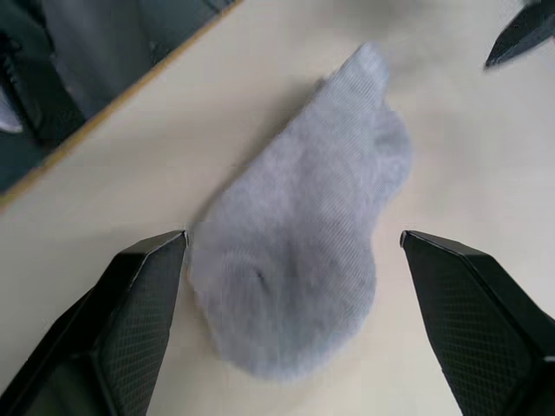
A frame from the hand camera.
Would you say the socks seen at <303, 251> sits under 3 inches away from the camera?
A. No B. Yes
A. No
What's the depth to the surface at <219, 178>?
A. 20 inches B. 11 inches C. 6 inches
C. 6 inches
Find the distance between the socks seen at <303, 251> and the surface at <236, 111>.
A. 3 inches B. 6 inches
A. 3 inches
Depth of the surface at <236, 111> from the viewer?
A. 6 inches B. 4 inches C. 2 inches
A. 6 inches
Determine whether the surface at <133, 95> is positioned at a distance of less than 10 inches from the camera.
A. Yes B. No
A. Yes
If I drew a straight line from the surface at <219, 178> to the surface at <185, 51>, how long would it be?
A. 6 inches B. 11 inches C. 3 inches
C. 3 inches
